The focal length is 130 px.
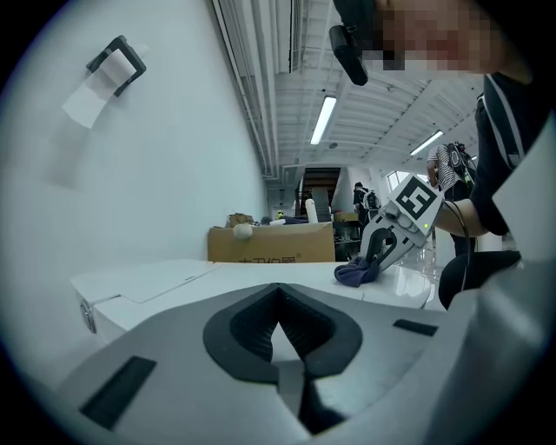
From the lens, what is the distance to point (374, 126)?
2275mm

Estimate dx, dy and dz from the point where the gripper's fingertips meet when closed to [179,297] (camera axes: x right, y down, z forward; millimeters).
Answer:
(-152, 60, 39)

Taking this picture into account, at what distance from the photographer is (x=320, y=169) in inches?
151.60

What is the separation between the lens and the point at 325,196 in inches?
132.69

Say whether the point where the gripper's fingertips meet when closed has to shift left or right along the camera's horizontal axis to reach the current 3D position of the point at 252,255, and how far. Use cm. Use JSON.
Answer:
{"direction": "left", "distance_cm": 16.1}

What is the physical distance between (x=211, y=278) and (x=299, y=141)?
3.483 meters

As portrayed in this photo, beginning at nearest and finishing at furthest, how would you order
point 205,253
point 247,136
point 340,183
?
point 205,253 → point 247,136 → point 340,183

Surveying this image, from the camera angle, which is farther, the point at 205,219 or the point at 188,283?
the point at 205,219

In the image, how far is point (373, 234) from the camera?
228mm

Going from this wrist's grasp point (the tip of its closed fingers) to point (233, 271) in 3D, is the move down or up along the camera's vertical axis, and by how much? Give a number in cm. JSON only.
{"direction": "down", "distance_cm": 8.6}

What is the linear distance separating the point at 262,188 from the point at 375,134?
128.63 inches

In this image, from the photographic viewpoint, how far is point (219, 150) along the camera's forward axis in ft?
3.319

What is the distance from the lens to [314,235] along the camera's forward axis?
2.478 feet

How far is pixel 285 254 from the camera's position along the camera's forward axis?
29.69 inches

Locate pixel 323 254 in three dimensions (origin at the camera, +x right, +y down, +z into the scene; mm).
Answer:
(273, 202, 743)

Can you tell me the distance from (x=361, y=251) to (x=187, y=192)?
2.632 feet

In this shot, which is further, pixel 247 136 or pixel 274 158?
pixel 274 158

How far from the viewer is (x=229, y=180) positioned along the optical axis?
1259mm

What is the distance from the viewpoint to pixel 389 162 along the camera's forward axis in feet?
10.972

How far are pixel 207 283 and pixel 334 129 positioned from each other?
351.5cm

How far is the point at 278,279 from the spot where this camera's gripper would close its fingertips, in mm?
181

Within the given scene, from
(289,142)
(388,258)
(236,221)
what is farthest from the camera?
(289,142)

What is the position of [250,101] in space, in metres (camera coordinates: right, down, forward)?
(-0.446, -1.965, 1.699)

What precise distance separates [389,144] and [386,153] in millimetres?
529

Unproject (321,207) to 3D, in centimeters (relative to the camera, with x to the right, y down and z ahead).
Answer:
(113.4, -33.5, 326.3)

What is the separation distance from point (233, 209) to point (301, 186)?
115.21 inches

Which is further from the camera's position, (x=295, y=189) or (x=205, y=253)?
(x=295, y=189)
